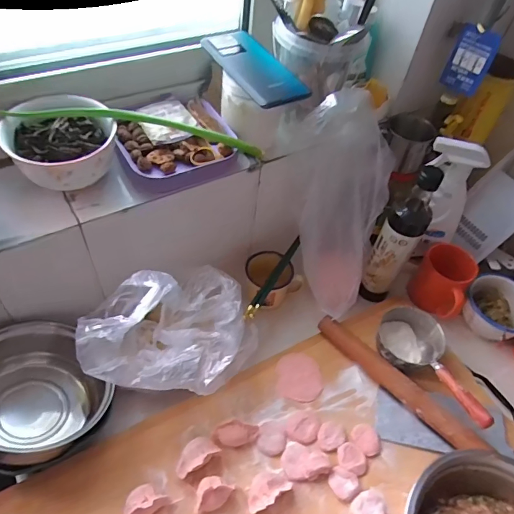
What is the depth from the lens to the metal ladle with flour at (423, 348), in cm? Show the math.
Opposite edges: (376, 337), (494, 421)
Real size across the view ≈ 20.1 cm
Size in the image = √((494 − 376)² + (421 − 337)²) = 145 px
Focal length ≈ 420 px
Depth = focal length × real size ÷ size in the image = 420 × 20.1 ÷ 145 = 58.2 cm
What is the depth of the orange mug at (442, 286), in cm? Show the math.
Opposite edges: (459, 246), (426, 312)
Real size across the view ≈ 12.3 cm
Size in the image = √((459 − 426)² + (312 − 246)²) = 74 px
Depth = focal length × real size ÷ size in the image = 420 × 12.3 ÷ 74 = 69.8 cm
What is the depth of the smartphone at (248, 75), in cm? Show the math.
Opposite edges: (200, 41), (310, 95)
Real size across the view ≈ 15.7 cm
Size in the image = √((310 − 200)² + (95 − 41)²) = 123 px
Depth = focal length × real size ÷ size in the image = 420 × 15.7 ÷ 123 = 53.6 cm
